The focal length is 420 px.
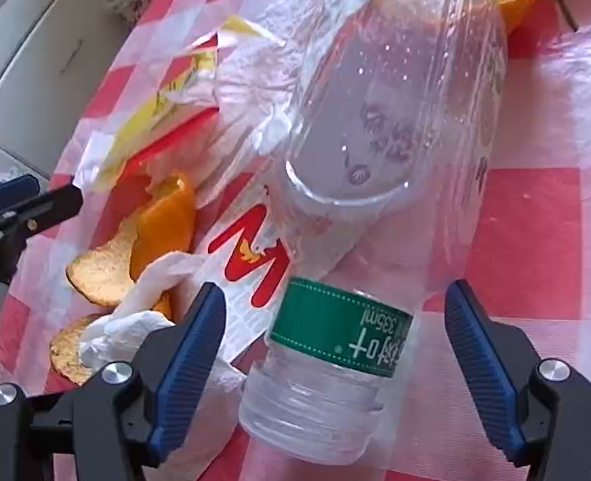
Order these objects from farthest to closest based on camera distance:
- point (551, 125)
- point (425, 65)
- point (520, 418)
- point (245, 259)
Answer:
point (245, 259)
point (551, 125)
point (425, 65)
point (520, 418)

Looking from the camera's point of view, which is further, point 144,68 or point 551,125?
point 144,68

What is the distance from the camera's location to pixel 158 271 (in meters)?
0.17

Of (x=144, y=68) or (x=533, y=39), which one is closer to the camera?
(x=533, y=39)

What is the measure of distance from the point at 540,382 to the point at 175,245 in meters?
0.16

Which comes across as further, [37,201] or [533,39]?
[37,201]

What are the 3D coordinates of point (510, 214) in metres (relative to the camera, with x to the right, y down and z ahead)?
(0.075, -0.008, 0.133)

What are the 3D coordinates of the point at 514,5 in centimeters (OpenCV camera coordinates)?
(9.1, -9.7, 13.7)

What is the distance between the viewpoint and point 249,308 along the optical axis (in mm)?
170

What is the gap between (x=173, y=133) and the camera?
0.644 feet

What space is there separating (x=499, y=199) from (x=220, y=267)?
0.393ft

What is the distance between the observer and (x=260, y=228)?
7.20 inches

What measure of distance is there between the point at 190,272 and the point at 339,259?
9.0cm

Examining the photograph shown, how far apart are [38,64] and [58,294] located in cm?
115.1

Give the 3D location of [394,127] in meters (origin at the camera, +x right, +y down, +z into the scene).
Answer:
(0.027, -0.031, 0.111)

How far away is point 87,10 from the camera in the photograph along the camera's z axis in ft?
3.69

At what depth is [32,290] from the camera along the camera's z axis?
10.80 inches

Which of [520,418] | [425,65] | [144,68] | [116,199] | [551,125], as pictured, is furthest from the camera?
[144,68]

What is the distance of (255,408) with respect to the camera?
4.24 inches

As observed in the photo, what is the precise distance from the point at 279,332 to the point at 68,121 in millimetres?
1345

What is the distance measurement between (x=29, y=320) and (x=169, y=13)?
0.30 metres

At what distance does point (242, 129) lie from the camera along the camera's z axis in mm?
200

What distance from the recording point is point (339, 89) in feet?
0.39
